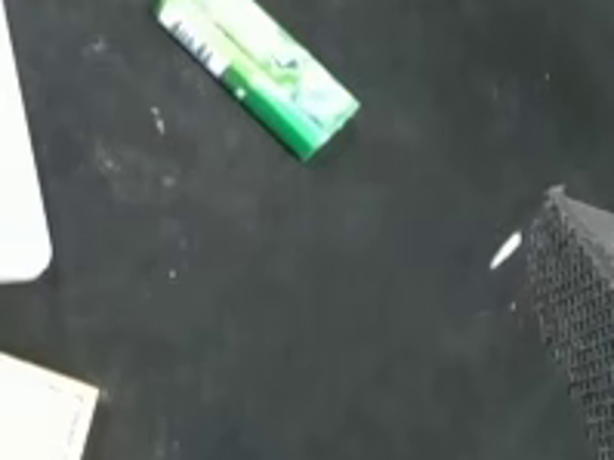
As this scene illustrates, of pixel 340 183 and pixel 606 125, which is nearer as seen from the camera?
pixel 340 183

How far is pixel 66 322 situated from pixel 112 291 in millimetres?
20

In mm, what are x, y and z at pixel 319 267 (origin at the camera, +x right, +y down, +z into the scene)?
(3, 14, 374)

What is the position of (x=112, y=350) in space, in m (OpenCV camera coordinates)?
(-0.064, 0.039, 0.321)

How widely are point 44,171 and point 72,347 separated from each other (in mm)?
64

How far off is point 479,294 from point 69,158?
0.545 ft

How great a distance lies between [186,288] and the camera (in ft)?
1.129

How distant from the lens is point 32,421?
0.282 metres

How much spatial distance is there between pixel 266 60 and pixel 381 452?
0.147 m

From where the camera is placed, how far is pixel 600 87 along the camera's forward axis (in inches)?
19.04

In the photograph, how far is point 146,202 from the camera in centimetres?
35.0

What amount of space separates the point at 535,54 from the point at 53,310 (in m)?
0.258

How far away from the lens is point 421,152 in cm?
42.0

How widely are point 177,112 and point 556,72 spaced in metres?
0.186

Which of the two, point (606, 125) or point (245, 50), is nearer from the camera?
point (245, 50)

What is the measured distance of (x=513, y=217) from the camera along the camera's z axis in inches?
16.91

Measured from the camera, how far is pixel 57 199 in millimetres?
334

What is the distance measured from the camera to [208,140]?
1.226 ft

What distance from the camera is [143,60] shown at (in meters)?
0.374

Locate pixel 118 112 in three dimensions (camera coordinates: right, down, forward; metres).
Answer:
(-0.069, -0.043, 0.360)
